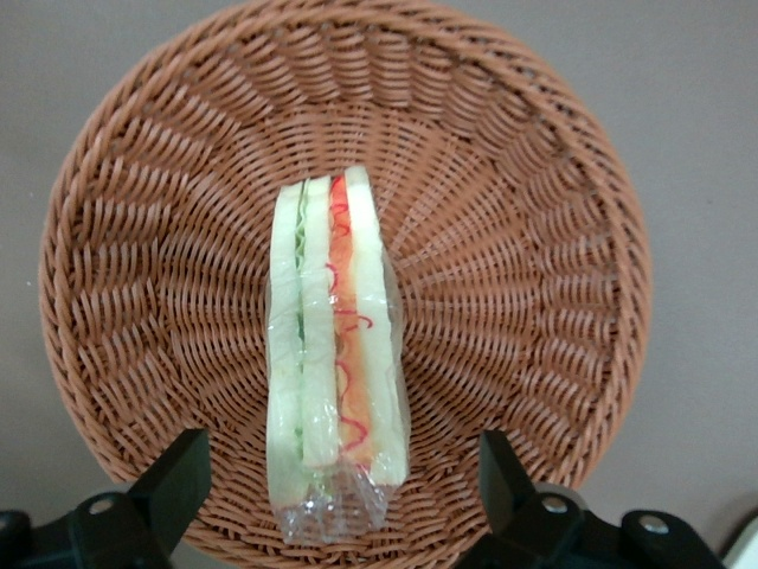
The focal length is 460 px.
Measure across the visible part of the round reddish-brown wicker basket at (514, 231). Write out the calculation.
Actual span ≈ 28.8 cm
Edge pixels: (40, 283), (649, 283)
Span in the image = 649 - 40 = 609 px
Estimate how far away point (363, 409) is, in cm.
16.1
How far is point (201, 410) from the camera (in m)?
0.275
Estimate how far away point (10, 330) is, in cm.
28.0
